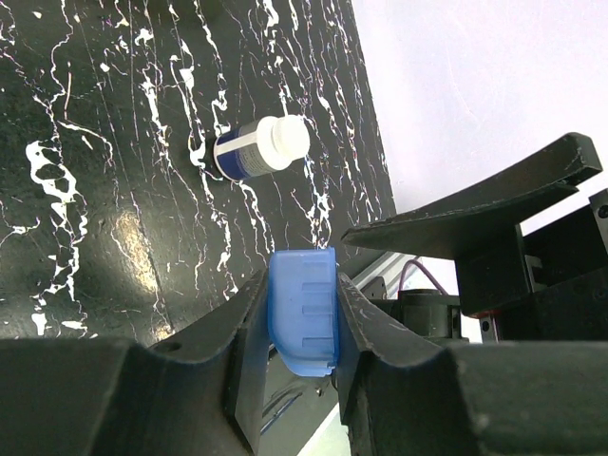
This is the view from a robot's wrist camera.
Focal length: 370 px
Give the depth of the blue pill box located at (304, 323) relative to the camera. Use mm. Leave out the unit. 117
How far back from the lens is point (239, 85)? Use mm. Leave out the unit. 406
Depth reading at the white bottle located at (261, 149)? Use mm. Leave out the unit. 328
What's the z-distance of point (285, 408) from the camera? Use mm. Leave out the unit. 404
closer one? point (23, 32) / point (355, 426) point (355, 426)
